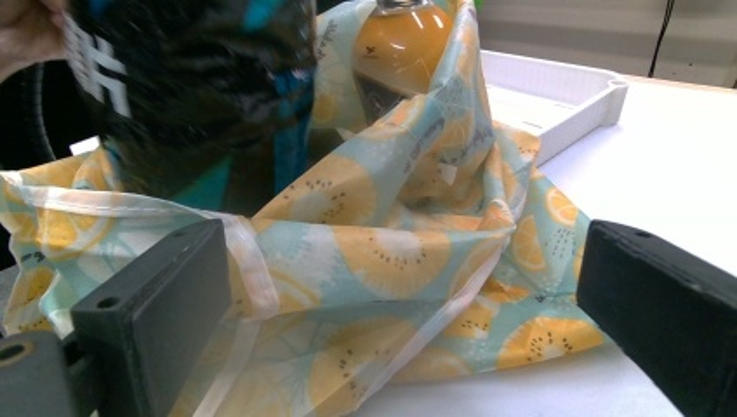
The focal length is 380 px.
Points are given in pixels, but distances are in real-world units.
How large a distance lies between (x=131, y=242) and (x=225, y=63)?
0.062m

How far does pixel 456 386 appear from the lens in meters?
0.175

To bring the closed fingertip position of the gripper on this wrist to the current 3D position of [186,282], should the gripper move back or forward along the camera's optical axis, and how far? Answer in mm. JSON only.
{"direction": "back", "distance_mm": 43}

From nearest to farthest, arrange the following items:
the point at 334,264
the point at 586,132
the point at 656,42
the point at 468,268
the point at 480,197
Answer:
1. the point at 334,264
2. the point at 468,268
3. the point at 480,197
4. the point at 586,132
5. the point at 656,42

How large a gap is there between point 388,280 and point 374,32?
0.386 feet

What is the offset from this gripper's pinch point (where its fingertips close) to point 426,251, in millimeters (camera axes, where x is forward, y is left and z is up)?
(24, -12, -9)

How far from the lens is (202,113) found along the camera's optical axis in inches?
4.93

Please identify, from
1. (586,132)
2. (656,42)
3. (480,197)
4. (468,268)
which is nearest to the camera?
(468,268)

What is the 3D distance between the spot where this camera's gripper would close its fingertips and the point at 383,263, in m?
0.022

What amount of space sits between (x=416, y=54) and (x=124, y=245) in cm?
14.2

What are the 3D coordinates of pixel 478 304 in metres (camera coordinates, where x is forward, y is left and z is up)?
(0.187, -0.055, -0.048)

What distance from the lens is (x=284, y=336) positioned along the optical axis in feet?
0.444

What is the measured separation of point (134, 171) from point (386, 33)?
4.81 inches

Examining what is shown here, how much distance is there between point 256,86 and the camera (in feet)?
0.426

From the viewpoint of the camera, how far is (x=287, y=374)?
5.38 inches

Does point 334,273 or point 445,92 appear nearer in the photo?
point 334,273

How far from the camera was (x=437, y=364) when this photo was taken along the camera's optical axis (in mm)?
170

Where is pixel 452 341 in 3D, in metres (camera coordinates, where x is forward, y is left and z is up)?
(0.174, -0.039, -0.062)

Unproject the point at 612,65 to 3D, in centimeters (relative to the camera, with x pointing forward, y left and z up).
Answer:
(132.9, -86.8, 50.7)

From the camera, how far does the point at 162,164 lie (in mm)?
132

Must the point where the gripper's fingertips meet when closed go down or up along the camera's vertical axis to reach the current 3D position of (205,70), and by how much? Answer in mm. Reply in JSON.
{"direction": "up", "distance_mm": 50}

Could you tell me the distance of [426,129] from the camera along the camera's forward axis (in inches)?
5.71

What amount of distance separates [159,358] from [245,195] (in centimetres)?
9.7

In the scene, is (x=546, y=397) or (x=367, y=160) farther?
(x=546, y=397)

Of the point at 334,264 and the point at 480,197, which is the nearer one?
the point at 334,264

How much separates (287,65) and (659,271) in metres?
0.121

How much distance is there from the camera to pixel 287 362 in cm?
13.8
